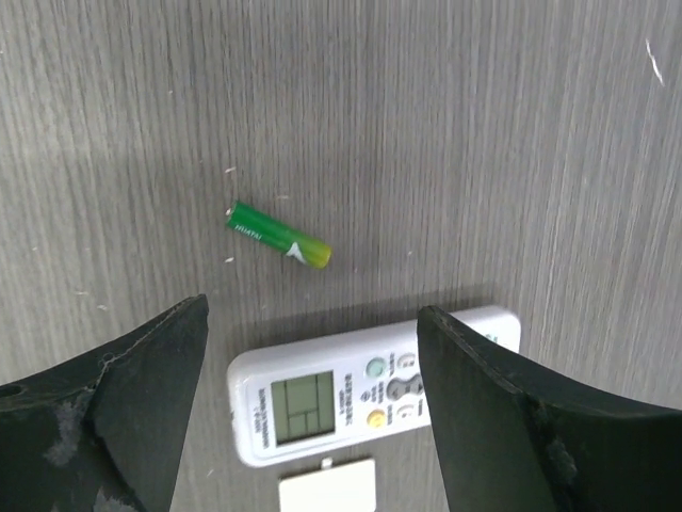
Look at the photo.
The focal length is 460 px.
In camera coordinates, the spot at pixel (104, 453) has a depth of 7.6 centimetres.
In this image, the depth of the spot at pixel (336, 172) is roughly 18.3 centimetres.
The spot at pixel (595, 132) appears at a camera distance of 22.1 centimetres.
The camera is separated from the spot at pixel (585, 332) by 25.8 centimetres.
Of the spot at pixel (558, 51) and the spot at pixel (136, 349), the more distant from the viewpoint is the spot at pixel (558, 51).
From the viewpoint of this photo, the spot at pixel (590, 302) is 25.3 centimetres away.
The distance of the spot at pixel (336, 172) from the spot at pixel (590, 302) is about 16.4 centimetres.
